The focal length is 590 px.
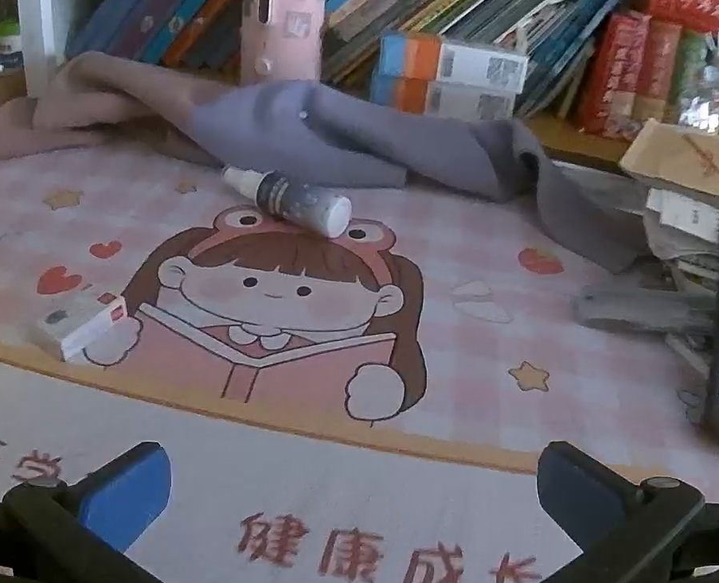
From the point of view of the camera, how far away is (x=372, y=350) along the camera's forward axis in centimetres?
36.0

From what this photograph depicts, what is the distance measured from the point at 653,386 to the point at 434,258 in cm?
18.8

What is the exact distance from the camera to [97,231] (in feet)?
1.439

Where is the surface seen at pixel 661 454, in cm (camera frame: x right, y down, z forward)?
(17.7, 9.4, 30.7)

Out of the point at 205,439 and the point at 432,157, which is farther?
the point at 432,157

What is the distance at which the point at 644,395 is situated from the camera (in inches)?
13.60

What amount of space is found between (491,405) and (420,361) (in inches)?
2.02

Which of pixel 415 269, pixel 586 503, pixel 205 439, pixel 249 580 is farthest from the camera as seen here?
pixel 415 269

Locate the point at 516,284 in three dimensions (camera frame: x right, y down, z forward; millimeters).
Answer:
(116, -6, 432)

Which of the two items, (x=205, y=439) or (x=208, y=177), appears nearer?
(x=205, y=439)

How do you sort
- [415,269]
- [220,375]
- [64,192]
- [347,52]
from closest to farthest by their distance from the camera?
[220,375], [415,269], [64,192], [347,52]

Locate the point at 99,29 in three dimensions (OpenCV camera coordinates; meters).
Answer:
(-0.331, -0.338, 0.658)

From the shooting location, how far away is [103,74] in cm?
54.5

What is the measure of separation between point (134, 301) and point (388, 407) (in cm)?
18.2

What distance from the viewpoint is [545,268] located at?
45.5 cm

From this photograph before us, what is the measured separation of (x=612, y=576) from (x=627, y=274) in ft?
1.462

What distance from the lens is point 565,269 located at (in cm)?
45.9

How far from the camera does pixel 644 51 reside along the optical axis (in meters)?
0.579

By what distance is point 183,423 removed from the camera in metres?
0.298

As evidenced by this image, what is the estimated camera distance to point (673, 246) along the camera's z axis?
0.399 meters

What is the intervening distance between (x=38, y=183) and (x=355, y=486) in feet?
1.380

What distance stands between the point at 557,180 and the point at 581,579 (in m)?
0.486

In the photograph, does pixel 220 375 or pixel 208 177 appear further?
pixel 208 177
